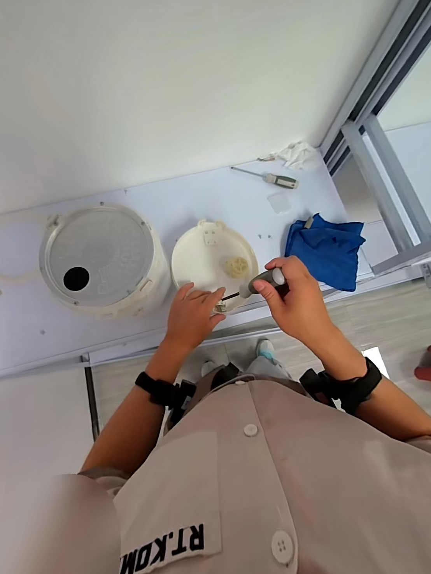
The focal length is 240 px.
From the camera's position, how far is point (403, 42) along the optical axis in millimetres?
457

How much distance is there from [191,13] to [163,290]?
717 millimetres

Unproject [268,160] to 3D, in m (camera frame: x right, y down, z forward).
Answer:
(0.153, -0.366, 0.700)

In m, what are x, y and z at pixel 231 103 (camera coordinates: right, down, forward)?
(0.048, -0.556, 0.730)

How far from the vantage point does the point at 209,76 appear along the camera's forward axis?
0.697 meters

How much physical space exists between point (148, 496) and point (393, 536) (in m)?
0.197

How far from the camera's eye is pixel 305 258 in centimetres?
59.0

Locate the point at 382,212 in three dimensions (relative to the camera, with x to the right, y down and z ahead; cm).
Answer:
(39.5, -17.6, 57.1)

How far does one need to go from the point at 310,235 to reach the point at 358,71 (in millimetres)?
356

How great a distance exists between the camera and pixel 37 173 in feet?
2.314

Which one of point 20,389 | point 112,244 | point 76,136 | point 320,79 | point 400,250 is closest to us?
point 112,244

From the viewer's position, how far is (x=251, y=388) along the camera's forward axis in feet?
1.198

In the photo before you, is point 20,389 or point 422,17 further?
point 20,389

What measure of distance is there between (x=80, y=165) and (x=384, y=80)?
810mm

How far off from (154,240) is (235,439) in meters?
0.322

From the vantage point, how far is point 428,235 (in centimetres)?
52.9

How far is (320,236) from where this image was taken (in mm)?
598

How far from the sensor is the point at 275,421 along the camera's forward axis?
11.54 inches

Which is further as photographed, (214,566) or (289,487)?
(289,487)

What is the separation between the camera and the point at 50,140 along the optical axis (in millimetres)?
671

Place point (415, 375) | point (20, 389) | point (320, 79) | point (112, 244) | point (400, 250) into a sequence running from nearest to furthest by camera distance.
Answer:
point (112, 244) → point (400, 250) → point (320, 79) → point (20, 389) → point (415, 375)

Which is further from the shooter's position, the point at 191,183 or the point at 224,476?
the point at 191,183

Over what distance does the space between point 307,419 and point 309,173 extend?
0.639 metres
